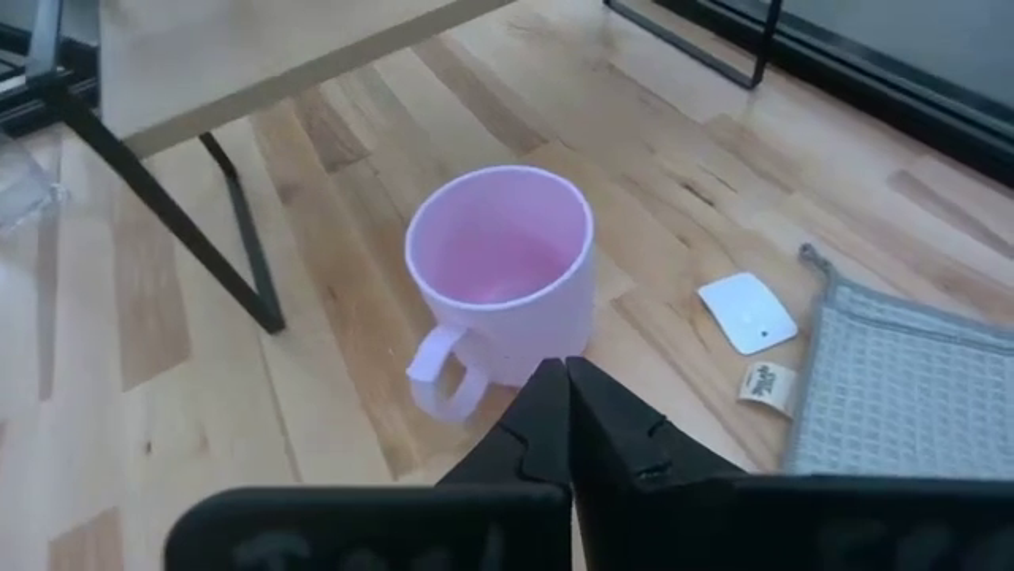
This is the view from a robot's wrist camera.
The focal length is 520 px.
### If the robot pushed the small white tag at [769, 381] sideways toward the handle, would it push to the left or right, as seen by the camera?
left

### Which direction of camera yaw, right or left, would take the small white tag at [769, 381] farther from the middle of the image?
left

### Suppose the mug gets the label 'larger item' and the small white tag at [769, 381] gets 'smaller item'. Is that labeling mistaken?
no

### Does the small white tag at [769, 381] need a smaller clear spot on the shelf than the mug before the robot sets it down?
yes

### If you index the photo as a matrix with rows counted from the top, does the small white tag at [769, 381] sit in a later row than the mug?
yes

